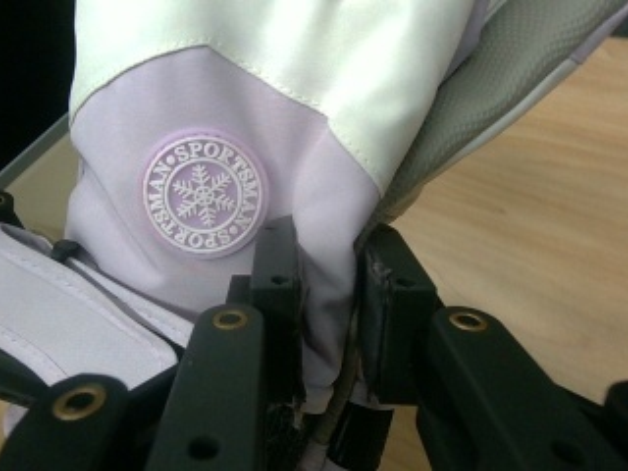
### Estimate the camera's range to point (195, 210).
About 8.8 centimeters.

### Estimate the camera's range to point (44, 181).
About 36.1 centimeters.

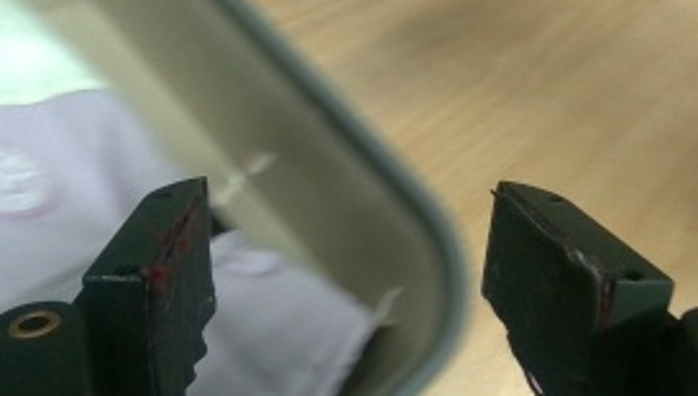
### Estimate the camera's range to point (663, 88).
About 33.6 centimeters.

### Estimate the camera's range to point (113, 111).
About 18.1 centimeters.

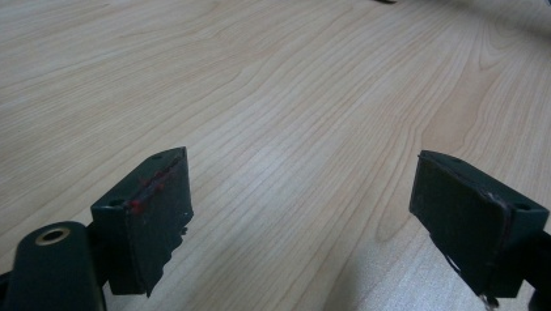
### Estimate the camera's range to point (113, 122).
About 15.9 centimeters.

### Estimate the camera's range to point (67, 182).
About 13.2 centimeters.

